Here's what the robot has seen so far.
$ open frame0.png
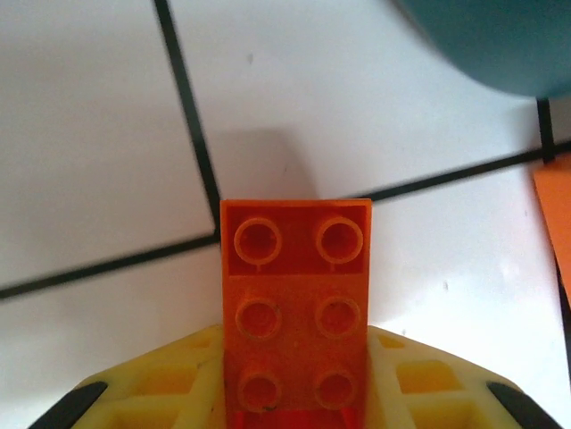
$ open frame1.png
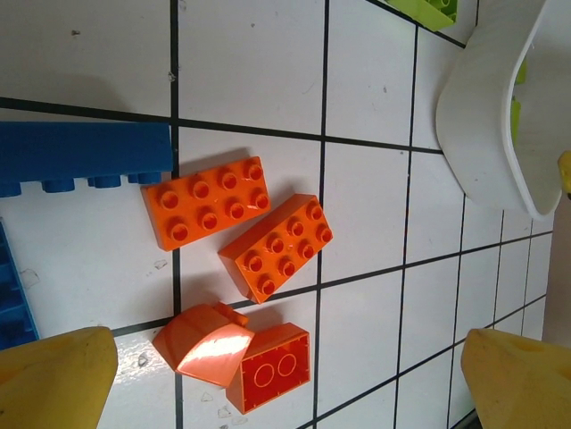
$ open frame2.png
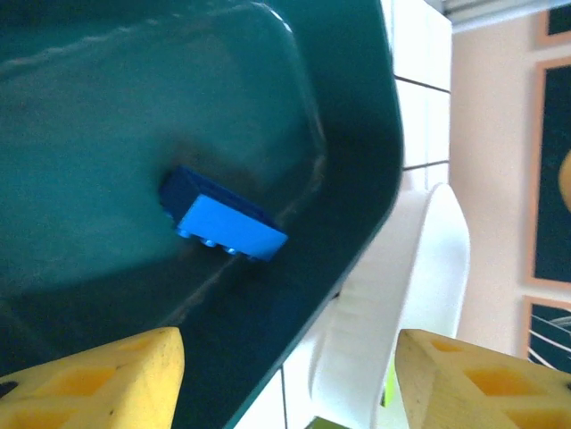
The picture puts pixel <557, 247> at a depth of 51cm.
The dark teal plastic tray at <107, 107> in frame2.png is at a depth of 15cm.
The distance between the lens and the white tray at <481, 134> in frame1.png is 27cm.
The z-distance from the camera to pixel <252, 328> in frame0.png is 7cm.
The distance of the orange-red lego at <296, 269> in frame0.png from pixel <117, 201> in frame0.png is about 5cm.
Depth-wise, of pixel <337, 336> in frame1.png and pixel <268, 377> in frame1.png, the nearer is pixel <268, 377> in frame1.png.
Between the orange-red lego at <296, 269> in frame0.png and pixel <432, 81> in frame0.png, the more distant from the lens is pixel <432, 81> in frame0.png.
